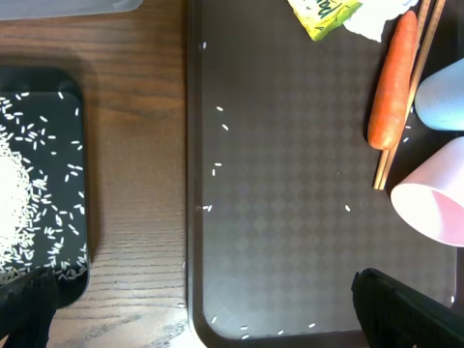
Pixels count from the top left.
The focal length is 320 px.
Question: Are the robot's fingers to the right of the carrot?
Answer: No

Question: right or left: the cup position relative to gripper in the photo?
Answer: Right

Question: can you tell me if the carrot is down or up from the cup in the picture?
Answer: Up

